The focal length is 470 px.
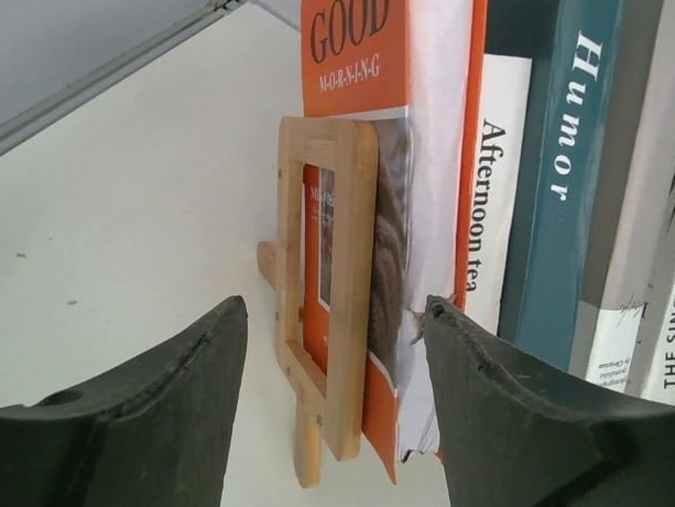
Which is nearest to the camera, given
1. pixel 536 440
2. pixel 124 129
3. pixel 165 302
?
pixel 536 440

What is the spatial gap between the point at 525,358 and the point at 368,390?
18.2 cm

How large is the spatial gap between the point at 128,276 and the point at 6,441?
0.399m

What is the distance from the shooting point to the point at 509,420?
0.075 meters

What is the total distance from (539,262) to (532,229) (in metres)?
0.019

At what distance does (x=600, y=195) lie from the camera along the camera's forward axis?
0.272m

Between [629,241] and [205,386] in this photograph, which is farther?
[629,241]

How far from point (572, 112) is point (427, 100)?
8.4cm

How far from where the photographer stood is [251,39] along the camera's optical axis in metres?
0.628

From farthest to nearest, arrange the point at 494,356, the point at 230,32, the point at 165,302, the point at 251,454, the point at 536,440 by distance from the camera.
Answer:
the point at 230,32
the point at 165,302
the point at 251,454
the point at 494,356
the point at 536,440

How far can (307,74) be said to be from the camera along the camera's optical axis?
32.9cm

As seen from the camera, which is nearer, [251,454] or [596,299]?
[596,299]

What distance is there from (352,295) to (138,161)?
1.070ft

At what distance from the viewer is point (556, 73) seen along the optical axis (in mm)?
225

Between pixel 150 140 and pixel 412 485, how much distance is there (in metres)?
0.419

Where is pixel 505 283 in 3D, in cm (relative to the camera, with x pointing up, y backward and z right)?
(-1.7, -25.8, 9.2)

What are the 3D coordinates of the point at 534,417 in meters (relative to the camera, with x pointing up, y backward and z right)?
(-0.023, -0.066, 0.028)

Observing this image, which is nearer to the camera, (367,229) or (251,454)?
(367,229)

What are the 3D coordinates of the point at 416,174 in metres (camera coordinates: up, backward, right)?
(0.034, -0.207, 0.035)

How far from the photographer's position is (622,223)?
265 mm

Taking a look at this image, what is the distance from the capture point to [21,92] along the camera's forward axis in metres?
0.488

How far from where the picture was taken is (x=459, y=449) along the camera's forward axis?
10.6 cm

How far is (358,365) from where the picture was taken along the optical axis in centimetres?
26.6
